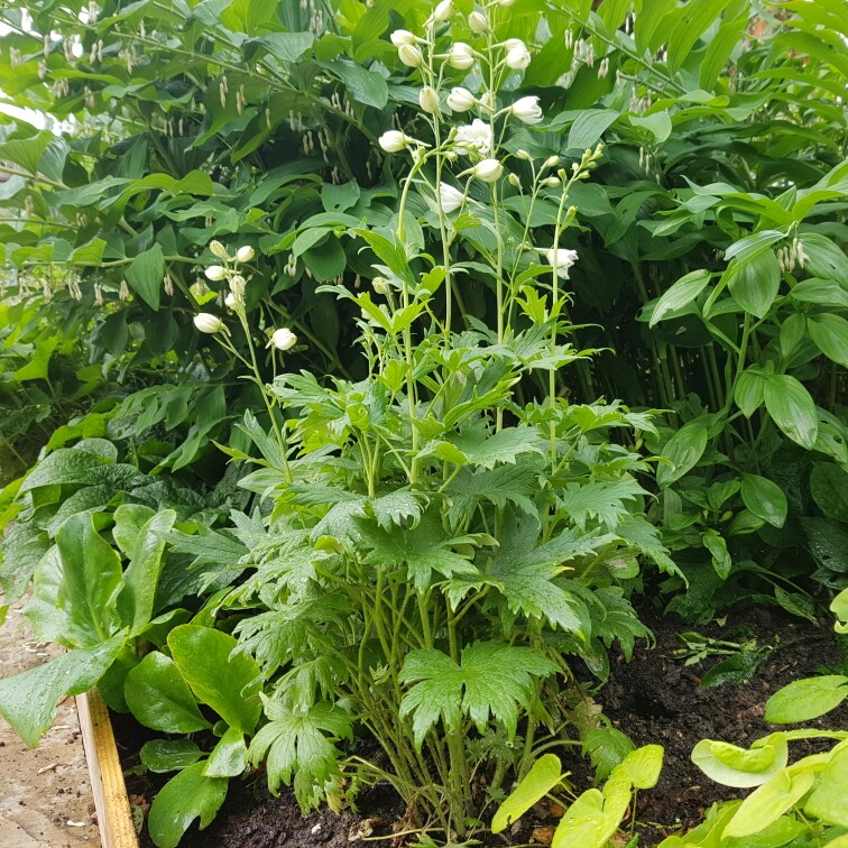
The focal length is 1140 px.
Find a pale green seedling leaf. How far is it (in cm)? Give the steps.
Location: (528, 792)
Edges: (491, 831), (559, 758)
Size in pixels = sqrt((559 - 491)**2 + (831 - 758)**2) = 100 px
Physical size ~ 8.7 cm
Depth = focal length * physical size / size in pixels = 1140 * 8.7 / 100 = 99.2 cm
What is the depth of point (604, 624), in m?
1.078
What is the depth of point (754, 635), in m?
1.475
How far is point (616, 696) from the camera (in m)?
1.371
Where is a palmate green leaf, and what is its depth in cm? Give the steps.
Location: (470, 685)
Edges: (401, 702), (556, 669)
Size in pixels = sqrt((556 - 401)**2 + (702 - 669)**2) = 158 px
Physical size ~ 13.1 cm
Depth = focal length * physical size / size in pixels = 1140 * 13.1 / 158 = 94.5 cm
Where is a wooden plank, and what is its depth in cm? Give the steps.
Location: (106, 773)
Edges: (89, 691), (121, 847)
Size in pixels = sqrt((121 - 89)**2 + (847 - 691)**2) = 159 px
Physical size ~ 17.8 cm
Depth = focal length * physical size / size in pixels = 1140 * 17.8 / 159 = 127.6 cm
